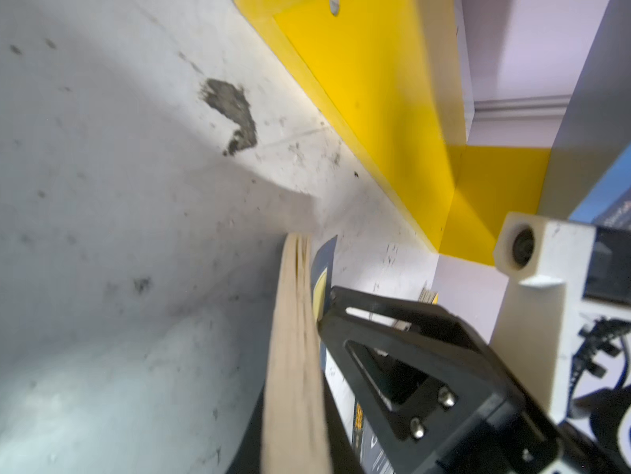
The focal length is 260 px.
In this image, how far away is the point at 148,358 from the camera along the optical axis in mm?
102

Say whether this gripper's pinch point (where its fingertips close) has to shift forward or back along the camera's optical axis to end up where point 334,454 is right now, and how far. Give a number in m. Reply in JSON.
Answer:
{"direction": "back", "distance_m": 0.033}

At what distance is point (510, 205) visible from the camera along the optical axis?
46.9cm

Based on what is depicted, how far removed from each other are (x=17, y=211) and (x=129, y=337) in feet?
0.17

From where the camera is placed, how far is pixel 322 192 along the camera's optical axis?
178mm

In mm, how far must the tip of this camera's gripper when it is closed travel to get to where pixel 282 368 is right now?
21

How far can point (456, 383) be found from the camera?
0.12m

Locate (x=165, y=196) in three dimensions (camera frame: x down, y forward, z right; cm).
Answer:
(-1.4, 9.4, -5.6)

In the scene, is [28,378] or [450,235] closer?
[28,378]

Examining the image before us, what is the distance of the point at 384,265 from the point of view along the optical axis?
1.026 feet

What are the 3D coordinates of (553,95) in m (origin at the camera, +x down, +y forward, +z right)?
(-0.258, 0.552, 0.462)

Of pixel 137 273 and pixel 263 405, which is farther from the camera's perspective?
pixel 137 273

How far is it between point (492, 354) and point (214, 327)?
151 millimetres

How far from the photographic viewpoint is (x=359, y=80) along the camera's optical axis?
6.52 inches

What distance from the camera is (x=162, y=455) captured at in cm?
11.6

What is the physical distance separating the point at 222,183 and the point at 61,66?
5.9 centimetres

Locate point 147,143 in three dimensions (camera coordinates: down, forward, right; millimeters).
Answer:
(-30, 86, -57)

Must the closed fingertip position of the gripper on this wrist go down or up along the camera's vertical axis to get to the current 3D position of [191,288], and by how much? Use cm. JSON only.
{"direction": "up", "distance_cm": 2.9}

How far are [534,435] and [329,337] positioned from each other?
0.09 m

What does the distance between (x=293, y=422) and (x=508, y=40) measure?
1.985 ft

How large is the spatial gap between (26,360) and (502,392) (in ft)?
0.56

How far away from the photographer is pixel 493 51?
0.48m

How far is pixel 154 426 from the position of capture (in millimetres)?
110

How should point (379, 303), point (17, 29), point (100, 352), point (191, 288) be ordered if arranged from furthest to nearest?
point (379, 303)
point (191, 288)
point (100, 352)
point (17, 29)

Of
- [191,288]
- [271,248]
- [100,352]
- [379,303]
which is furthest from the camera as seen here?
[379,303]

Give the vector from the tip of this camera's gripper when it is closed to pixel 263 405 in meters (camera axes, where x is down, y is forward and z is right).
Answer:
(-0.008, -0.023, -0.006)
